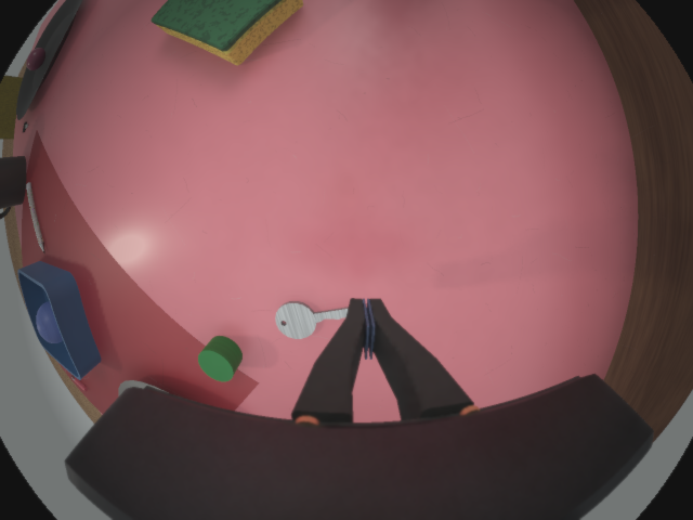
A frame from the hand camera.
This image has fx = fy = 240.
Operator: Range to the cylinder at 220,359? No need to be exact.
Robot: 6 inches
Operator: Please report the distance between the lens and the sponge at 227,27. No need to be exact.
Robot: 3 inches
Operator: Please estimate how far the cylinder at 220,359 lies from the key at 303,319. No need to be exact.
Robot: 3 inches
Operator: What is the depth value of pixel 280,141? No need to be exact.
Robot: 5 inches
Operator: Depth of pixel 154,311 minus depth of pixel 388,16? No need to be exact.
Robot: 2 inches
